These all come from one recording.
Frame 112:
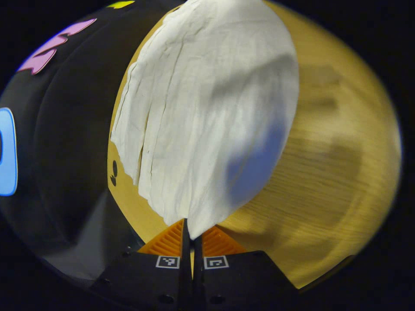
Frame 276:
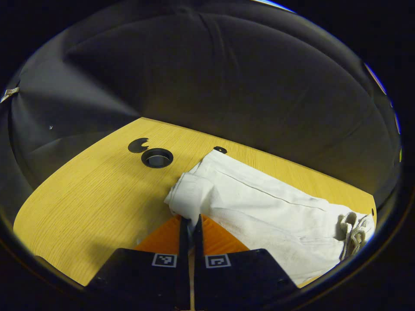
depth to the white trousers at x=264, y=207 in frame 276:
7 inches
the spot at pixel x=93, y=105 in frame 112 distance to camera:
12 inches
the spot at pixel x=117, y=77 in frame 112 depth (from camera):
13 inches
